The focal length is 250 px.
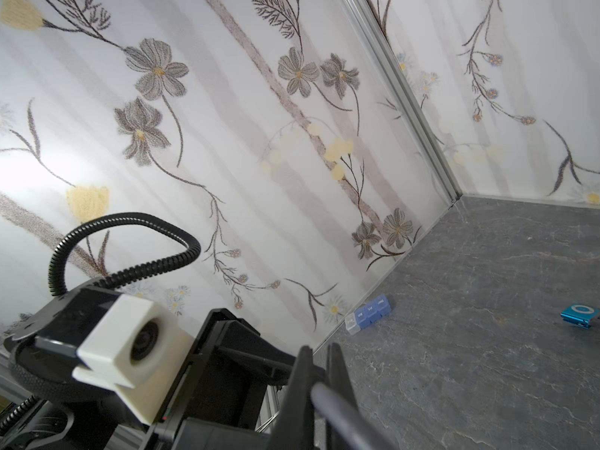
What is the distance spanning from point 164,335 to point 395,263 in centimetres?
72.4

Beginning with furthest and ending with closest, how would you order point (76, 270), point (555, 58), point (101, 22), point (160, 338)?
point (76, 270)
point (101, 22)
point (555, 58)
point (160, 338)

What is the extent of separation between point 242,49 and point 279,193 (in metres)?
0.306

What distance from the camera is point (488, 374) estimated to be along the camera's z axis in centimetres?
37.1

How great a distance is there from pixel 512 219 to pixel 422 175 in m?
0.260

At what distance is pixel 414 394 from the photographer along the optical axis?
42.5 centimetres

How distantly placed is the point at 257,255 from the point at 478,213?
56.7 cm

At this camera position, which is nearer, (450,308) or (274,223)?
(450,308)

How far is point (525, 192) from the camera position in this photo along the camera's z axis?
0.568 meters

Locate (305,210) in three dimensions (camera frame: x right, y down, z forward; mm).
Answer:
(17, -36, 659)

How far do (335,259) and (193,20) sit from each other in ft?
1.982

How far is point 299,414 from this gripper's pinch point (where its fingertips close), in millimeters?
30

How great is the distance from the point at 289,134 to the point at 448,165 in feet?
1.542

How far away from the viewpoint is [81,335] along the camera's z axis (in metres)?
0.122

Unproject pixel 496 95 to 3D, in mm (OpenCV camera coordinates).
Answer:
(403, -248, 487)

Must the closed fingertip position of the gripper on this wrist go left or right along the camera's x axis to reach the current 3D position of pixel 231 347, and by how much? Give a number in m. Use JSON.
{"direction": "left", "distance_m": 0.054}

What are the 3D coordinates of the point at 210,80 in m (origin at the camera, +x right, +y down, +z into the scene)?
(-0.189, -0.291, 0.553)

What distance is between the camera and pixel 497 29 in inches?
16.34

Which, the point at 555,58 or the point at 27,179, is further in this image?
the point at 27,179

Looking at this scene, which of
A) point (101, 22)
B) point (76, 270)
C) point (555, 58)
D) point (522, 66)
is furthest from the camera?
point (76, 270)

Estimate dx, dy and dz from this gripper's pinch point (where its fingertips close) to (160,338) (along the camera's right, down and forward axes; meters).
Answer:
(-0.079, 0.007, 0.043)

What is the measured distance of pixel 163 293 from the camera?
60.3cm

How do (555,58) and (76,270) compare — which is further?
(76,270)

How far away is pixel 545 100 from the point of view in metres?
0.425

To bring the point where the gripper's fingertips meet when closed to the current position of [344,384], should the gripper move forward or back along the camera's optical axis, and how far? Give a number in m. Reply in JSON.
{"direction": "back", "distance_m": 0.020}

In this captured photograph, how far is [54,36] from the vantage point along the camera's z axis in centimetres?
48.2

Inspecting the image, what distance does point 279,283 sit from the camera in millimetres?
674
